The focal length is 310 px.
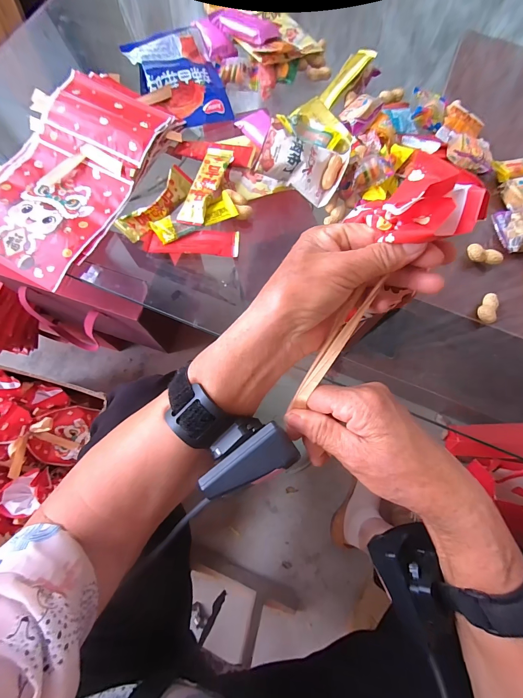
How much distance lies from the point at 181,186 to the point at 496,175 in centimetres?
40.8

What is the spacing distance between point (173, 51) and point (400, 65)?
0.537 meters

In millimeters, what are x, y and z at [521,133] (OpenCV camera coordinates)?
(601, -498, 719)

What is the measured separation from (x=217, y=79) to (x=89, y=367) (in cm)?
73.0

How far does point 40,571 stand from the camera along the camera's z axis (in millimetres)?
193

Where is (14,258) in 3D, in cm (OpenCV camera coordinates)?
(-28.9, -10.6, 36.5)

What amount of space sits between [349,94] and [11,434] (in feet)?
2.326

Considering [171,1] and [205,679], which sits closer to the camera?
[205,679]

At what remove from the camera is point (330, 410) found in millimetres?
224

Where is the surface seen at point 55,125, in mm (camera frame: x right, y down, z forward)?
(-261, -283, 395)

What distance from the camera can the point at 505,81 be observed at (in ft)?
2.105

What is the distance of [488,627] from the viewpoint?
19.8 centimetres

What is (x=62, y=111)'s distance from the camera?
0.394m

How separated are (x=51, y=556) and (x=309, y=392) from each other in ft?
0.662

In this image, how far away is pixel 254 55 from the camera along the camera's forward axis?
43.0 centimetres

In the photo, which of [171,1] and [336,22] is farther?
[171,1]

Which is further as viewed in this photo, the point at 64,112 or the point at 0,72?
the point at 0,72

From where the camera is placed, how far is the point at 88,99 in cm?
39.6

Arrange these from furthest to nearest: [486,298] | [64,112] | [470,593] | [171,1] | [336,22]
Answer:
[171,1] > [336,22] > [64,112] > [486,298] > [470,593]

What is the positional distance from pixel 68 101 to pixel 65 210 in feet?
0.477

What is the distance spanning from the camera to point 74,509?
0.717 ft

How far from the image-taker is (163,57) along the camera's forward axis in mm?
426

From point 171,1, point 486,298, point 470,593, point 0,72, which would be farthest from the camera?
point 171,1
